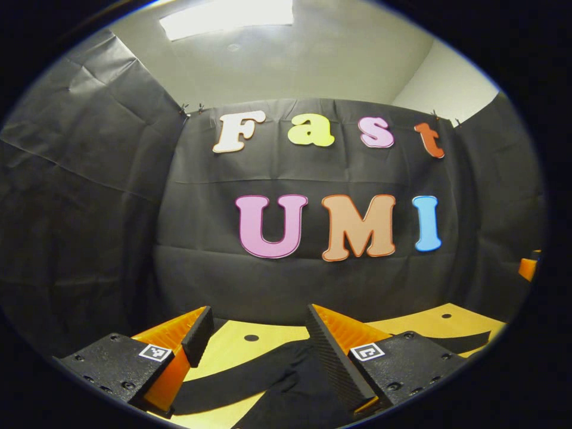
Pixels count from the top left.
> Tell me whether the point at (283, 333) is closer to the camera than the yellow wooden table at (231, 345).
A: No B: Yes
A
> What depth would a depth sensor at the camera report for the black cloth wall at (118, 209)?
A: 70 cm B: 35 cm C: 25 cm D: 50 cm
D
> The point at (340, 89) or the point at (232, 192), which one's closer?
A: the point at (232, 192) B: the point at (340, 89)
A
